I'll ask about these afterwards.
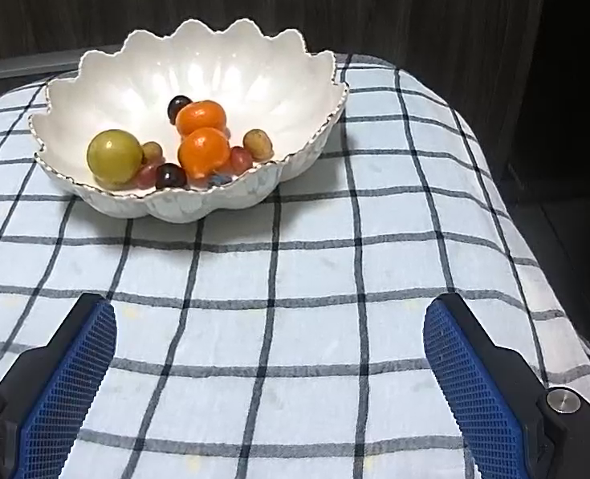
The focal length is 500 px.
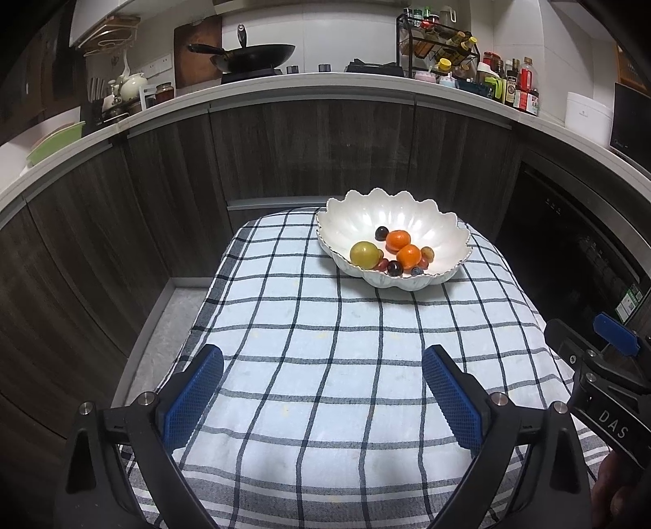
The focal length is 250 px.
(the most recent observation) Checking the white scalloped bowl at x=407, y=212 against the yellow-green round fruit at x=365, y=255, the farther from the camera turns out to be the white scalloped bowl.
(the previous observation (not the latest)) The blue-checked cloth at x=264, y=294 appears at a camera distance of 34.3 cm.
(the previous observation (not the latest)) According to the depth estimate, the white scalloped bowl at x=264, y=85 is 49.6 cm from the camera.
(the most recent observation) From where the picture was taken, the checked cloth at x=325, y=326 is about 34.4 cm away.
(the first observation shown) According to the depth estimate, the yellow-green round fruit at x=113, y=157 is 38.4 cm from the camera.
